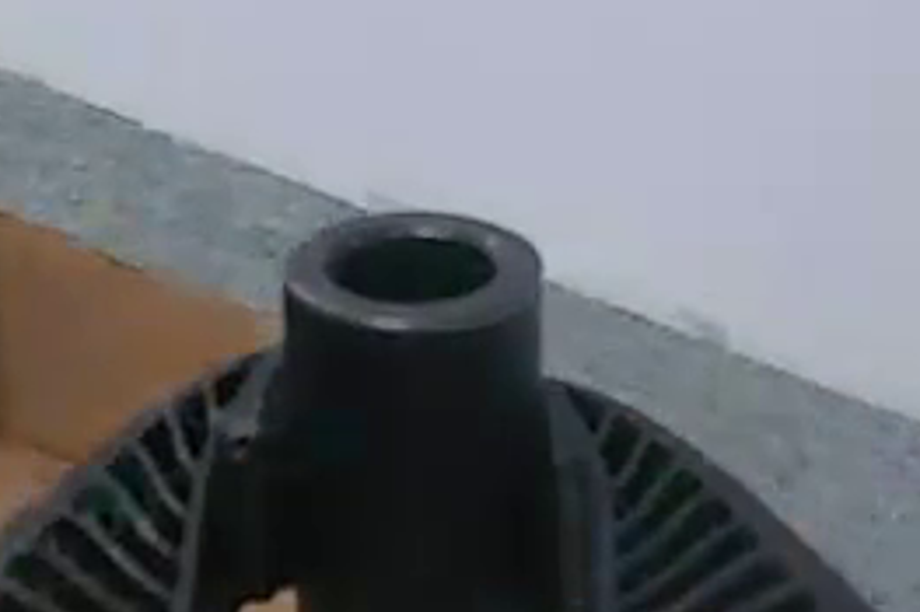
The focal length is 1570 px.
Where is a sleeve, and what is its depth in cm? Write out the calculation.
Position in the image: (414, 473)
Opposite edges: (264, 477), (554, 477)
Apparent size = 554 − 264 = 290 px
Physical size ≈ 2.1 cm
Distance from the camera = focal length × physical size ÷ apparent size = 1570 × 2.1 ÷ 290 = 11.4 cm
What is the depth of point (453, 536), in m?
0.11
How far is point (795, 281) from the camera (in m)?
0.41
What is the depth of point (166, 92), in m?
0.43
